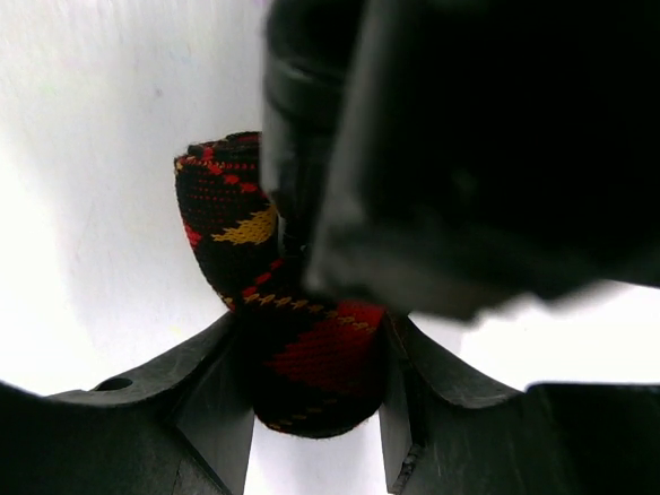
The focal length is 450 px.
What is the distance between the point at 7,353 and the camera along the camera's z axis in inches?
5.85

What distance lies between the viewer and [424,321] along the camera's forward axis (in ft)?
0.57

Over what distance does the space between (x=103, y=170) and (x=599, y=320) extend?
19.9 cm

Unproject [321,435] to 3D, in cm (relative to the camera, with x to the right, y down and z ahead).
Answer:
(-0.2, 4.9, 11.5)

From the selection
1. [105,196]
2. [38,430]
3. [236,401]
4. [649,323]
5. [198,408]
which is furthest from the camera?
[649,323]

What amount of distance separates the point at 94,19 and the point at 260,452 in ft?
0.54

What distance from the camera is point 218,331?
0.353 ft

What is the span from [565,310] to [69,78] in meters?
0.19

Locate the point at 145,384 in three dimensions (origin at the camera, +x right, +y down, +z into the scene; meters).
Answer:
(-0.031, 0.023, 0.074)

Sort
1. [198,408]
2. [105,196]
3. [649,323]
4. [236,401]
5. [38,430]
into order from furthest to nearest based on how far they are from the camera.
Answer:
[649,323] > [105,196] > [236,401] > [198,408] > [38,430]

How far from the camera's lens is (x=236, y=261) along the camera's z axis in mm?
107

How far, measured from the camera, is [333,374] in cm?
10.9

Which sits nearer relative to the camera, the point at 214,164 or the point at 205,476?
the point at 205,476

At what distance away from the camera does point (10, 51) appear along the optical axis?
4.51 inches

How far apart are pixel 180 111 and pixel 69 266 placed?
6.1 centimetres

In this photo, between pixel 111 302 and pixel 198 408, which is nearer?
pixel 198 408

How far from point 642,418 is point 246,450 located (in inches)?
3.94

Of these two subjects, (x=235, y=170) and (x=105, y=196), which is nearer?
(x=235, y=170)

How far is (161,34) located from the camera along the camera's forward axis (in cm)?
11.9

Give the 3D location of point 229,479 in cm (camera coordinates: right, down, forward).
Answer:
(-2.1, 5.0, 9.5)

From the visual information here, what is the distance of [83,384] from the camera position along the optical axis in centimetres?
15.9

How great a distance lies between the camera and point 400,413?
7.5 centimetres
